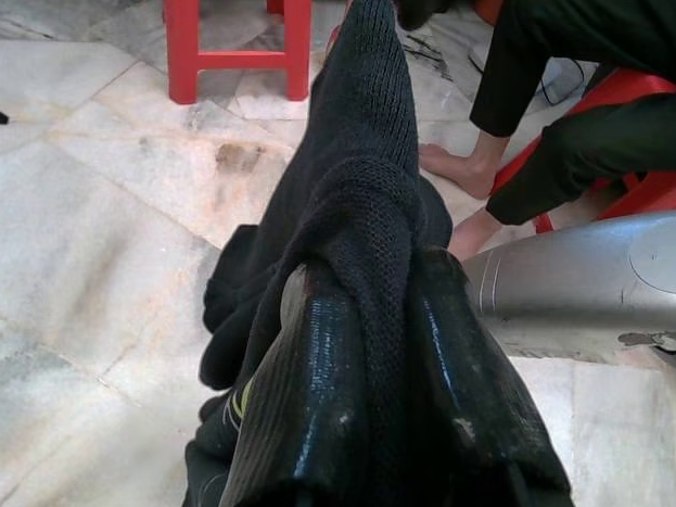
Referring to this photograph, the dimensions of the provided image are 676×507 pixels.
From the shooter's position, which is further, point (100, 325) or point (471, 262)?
point (100, 325)

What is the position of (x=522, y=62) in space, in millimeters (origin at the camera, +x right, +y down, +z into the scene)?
(350, -362, 822)

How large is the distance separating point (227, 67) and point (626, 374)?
3.786 feet

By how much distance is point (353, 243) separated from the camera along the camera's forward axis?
0.244 ft

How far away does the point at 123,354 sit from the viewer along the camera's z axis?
0.77m

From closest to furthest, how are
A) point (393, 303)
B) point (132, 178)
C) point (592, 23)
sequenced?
point (393, 303) → point (592, 23) → point (132, 178)

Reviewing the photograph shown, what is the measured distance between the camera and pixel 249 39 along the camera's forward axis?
47.18 inches

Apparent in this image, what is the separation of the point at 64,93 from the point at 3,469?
76.7cm

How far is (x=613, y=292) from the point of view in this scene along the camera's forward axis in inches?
10.86

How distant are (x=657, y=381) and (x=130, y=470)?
110.9 centimetres

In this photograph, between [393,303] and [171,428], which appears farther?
[171,428]

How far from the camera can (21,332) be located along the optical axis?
75.8 cm

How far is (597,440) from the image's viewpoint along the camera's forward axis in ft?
2.99

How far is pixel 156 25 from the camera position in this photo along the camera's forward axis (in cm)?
113.6

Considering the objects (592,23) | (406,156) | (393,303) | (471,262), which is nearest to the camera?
(393,303)

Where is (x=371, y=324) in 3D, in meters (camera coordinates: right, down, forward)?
(0.005, 0.011, 0.066)

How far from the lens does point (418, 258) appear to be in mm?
78

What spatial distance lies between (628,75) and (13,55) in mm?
1301

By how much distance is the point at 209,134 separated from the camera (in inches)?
40.54

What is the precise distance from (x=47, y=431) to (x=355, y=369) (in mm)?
840

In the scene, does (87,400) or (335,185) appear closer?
(335,185)

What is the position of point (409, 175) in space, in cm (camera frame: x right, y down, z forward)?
(1.5, -1.6, 9.2)

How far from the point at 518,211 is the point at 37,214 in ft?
3.07
